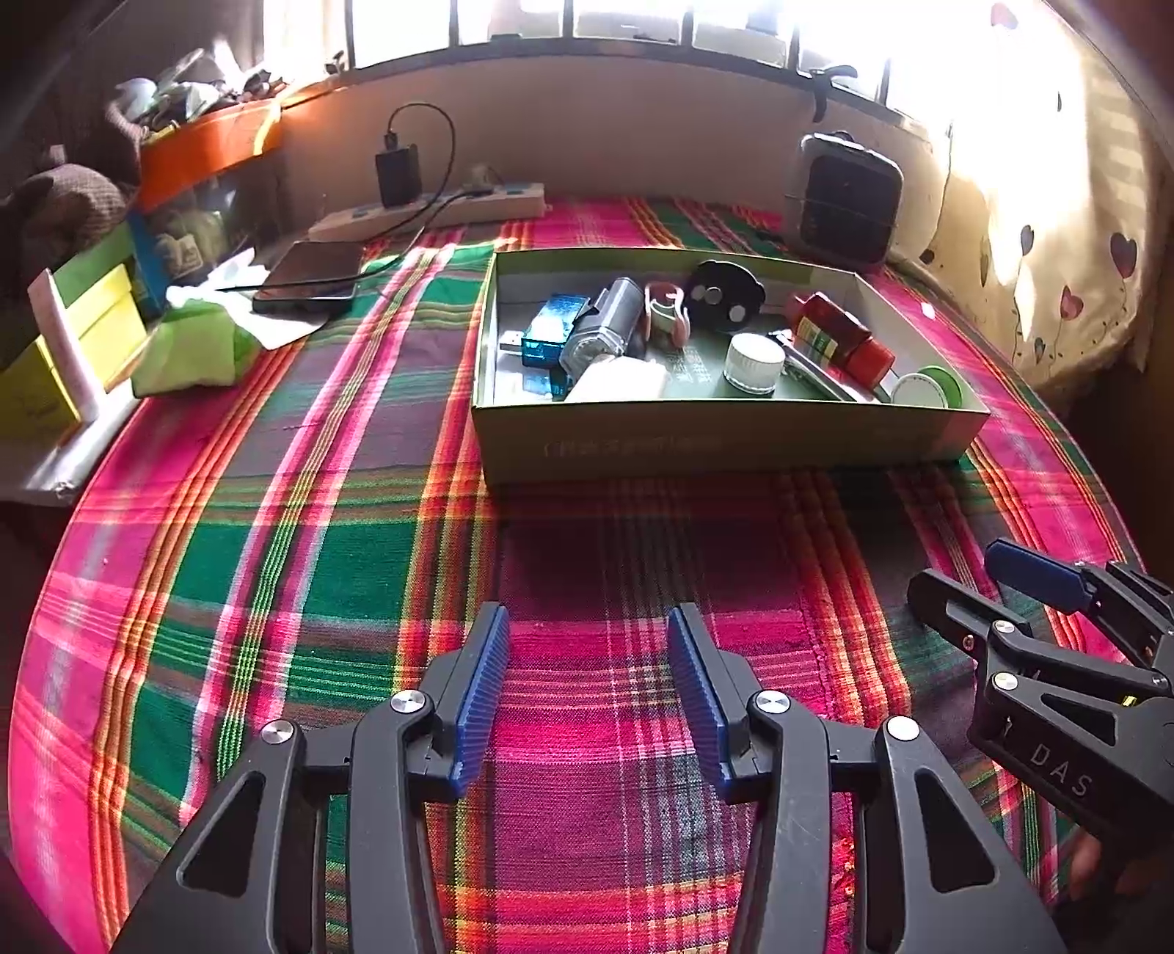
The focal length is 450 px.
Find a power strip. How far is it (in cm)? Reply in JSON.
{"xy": [511, 205], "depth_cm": 37.1}
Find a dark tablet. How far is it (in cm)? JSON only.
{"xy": [312, 276], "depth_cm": 25.8}
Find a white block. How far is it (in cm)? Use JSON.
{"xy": [621, 382], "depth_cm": 16.4}
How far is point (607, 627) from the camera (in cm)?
12.7
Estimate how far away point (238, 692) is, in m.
0.103
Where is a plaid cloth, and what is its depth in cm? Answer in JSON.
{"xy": [294, 558], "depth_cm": 13.7}
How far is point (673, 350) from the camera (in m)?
0.217
